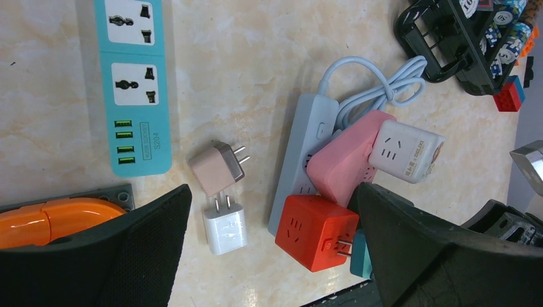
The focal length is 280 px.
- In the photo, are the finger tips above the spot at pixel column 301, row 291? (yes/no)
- Yes.
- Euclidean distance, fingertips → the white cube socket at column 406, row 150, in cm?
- ~20.3 cm.
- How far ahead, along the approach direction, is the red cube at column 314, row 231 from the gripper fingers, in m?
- ~0.035 m.
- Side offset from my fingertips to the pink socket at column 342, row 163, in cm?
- Right: 6.9 cm.
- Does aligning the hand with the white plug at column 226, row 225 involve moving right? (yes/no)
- No.
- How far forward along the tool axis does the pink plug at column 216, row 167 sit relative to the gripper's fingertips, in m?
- ~0.086 m.
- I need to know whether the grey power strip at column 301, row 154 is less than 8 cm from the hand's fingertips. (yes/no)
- No.
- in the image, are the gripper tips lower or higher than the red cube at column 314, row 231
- Higher.
